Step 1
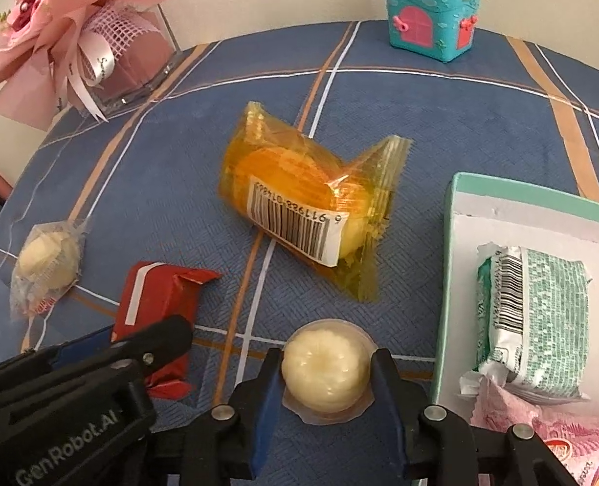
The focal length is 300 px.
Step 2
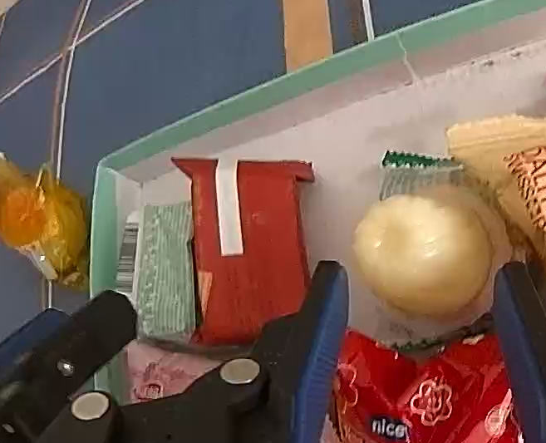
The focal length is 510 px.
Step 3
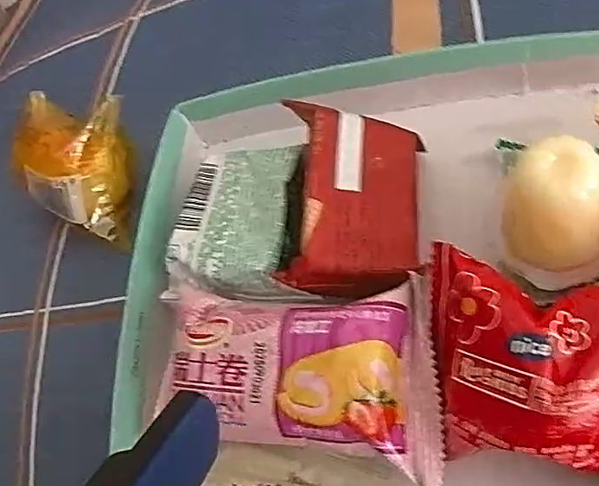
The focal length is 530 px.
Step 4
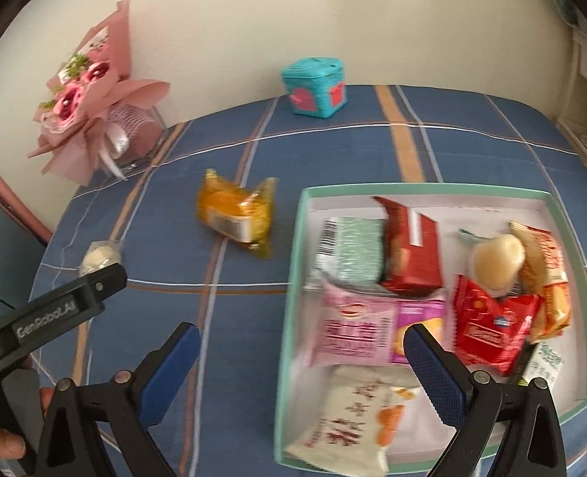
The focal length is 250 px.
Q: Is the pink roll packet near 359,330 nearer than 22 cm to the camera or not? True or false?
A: true
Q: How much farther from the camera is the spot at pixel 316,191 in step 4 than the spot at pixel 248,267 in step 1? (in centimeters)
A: 6.6 cm
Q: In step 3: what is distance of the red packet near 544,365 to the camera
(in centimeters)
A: approx. 12.1 cm
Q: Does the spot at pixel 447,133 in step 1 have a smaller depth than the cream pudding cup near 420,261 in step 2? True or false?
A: false
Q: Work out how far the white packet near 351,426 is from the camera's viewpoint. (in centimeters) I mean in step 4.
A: approx. 11.2 cm
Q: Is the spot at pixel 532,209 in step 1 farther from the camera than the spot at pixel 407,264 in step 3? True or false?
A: false
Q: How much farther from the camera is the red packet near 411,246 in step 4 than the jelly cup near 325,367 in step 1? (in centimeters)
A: 7.2 cm
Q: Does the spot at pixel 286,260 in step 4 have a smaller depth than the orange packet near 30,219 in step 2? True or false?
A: true
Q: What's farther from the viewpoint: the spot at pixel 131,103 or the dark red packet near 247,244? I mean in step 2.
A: the spot at pixel 131,103
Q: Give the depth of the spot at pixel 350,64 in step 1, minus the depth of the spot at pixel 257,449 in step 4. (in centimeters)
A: 10.1 cm
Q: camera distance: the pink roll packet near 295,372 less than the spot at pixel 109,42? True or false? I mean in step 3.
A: true
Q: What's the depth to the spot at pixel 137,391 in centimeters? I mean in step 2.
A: approx. 19.5 cm
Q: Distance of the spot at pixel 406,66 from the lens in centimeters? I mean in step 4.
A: approx. 33.7 cm
